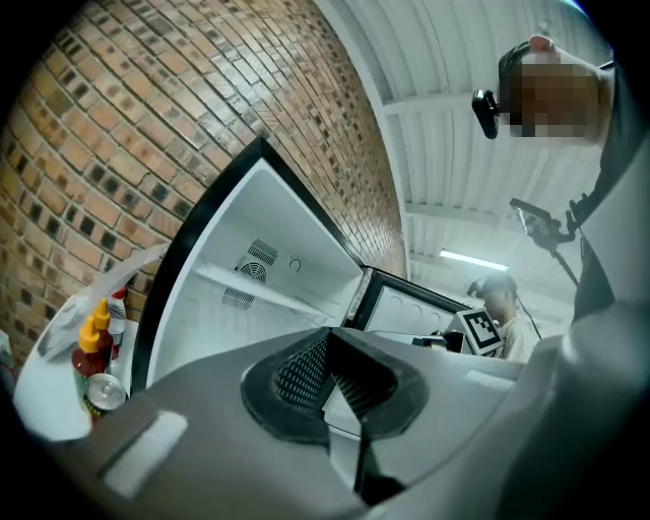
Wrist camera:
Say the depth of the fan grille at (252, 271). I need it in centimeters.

About 38.3 cm.

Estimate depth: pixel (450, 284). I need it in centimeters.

I'd estimate 331.8 cm.

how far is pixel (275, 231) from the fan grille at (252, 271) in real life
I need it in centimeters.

About 12.5 cm, straight-line.

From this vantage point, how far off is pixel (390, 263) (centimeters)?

Maybe 205.8 cm.

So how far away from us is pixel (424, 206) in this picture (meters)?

I'd say 2.106 m.

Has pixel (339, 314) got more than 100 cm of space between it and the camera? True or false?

false

